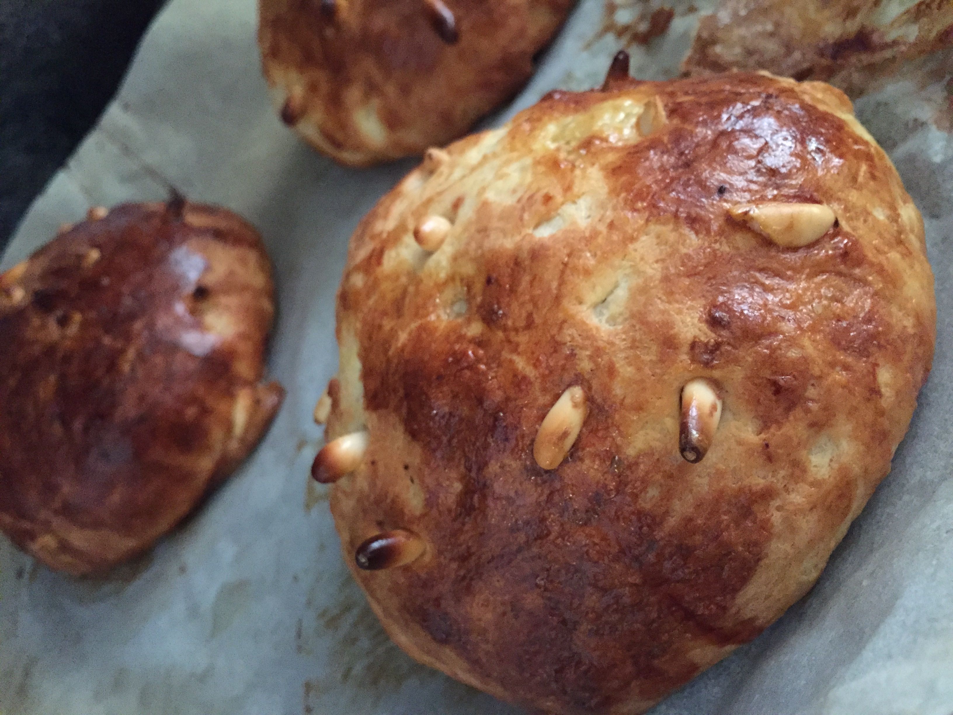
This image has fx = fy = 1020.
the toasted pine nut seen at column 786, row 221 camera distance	0.141 m.
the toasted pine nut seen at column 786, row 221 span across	0.006 m.
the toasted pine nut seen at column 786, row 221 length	0.014 m.
